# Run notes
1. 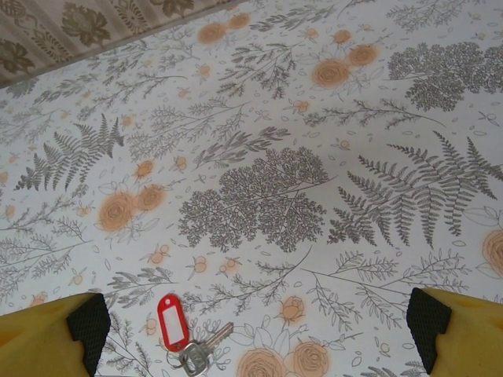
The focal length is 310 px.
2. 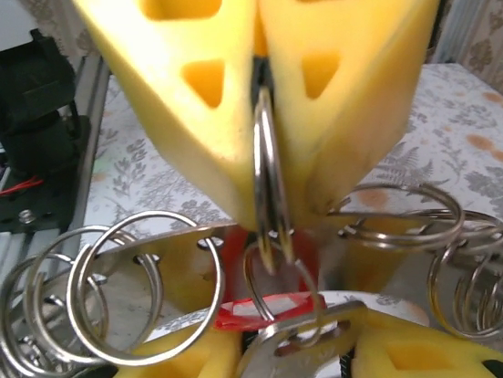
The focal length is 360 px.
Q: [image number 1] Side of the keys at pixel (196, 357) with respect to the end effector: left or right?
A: Left.
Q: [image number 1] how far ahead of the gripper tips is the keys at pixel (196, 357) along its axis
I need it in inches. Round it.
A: 4 inches.
